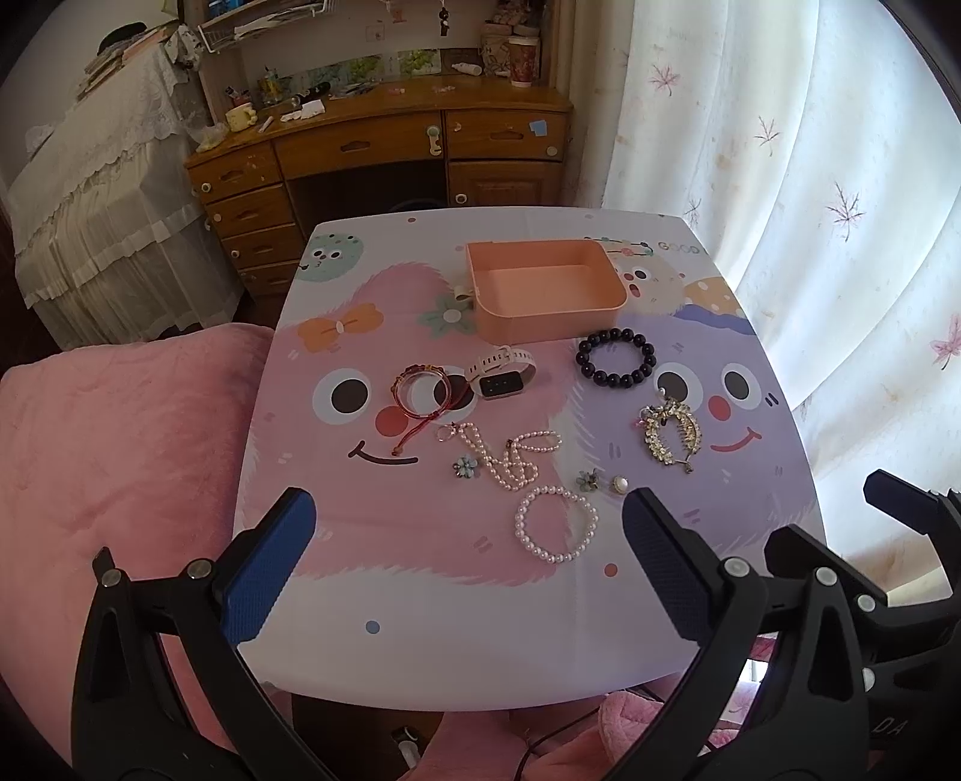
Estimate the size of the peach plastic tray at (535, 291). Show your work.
Actual span ≈ 18.5 cm
Opposite edges: (474, 294), (624, 288)
Apparent span = √((624 − 474)² + (294 − 288)²) = 150 px
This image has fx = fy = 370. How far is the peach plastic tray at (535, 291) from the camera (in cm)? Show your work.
Distance from the camera = focal length × actual span / apparent span = 370 × 18.5 / 150 = 45.6 cm
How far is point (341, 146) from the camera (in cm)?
84.0
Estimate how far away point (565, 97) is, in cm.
81.7
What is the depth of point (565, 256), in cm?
46.8
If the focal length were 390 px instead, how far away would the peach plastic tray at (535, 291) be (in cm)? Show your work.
Distance from the camera = focal length × actual span / apparent span = 390 × 18.5 / 150 = 48.1 cm
